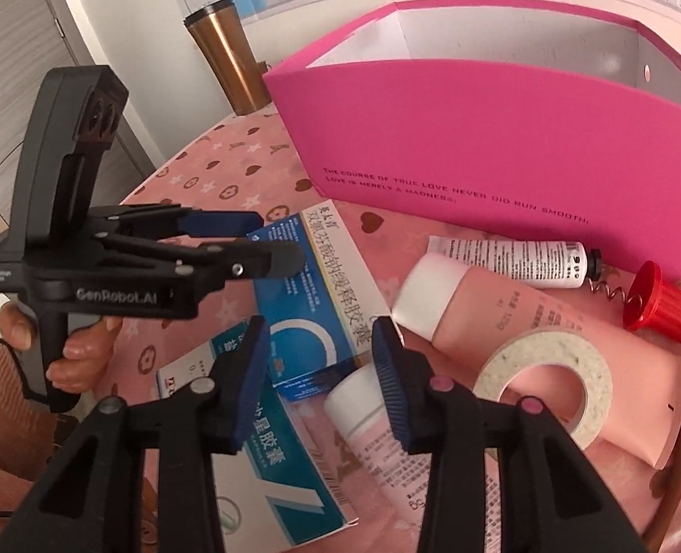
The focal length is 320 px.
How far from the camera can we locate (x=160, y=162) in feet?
3.950

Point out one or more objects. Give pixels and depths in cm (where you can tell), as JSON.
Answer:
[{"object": "tape roll", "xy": [545, 380], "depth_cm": 9.6}, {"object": "teal-and-white medicine box", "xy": [269, 477], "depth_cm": 10.5}, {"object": "pink tube", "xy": [382, 437], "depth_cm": 9.8}, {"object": "red corkscrew", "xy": [674, 319]}, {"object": "blue medicine box", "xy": [325, 294], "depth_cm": 14.6}, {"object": "pink bottle", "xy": [491, 311], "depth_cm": 11.6}]

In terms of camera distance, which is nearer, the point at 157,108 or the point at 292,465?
the point at 292,465

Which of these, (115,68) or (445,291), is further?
(115,68)

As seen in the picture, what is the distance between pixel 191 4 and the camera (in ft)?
1.398

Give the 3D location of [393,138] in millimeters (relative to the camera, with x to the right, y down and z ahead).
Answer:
(30, -74, 158)

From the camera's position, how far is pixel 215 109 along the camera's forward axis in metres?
0.738

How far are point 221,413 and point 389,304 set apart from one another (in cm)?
11.0

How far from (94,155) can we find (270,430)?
0.515 feet

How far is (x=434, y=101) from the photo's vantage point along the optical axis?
0.125 meters

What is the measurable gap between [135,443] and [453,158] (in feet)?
0.580

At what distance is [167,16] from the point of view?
1.599 ft

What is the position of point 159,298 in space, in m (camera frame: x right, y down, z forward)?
(-0.066, 0.009, 0.102)

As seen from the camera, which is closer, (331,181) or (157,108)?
(331,181)

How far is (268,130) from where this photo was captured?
1.175 ft

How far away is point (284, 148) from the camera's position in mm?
312

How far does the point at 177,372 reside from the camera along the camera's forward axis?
0.148 metres

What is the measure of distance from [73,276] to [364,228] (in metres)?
0.169
